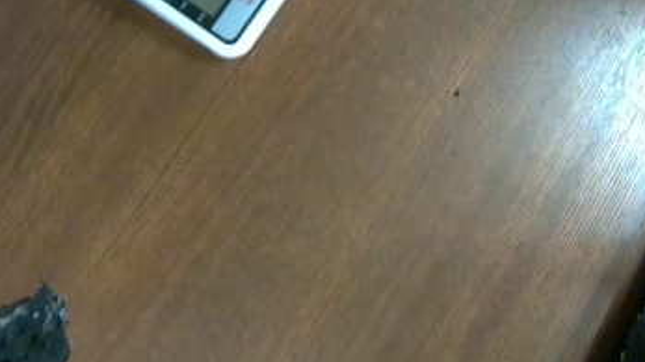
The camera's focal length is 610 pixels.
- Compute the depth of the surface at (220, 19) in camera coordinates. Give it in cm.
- About 30.6 centimeters from the camera.
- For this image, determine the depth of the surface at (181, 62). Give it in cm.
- 32.1 centimeters from the camera.
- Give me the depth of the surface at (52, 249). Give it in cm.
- 31.3 centimeters from the camera.
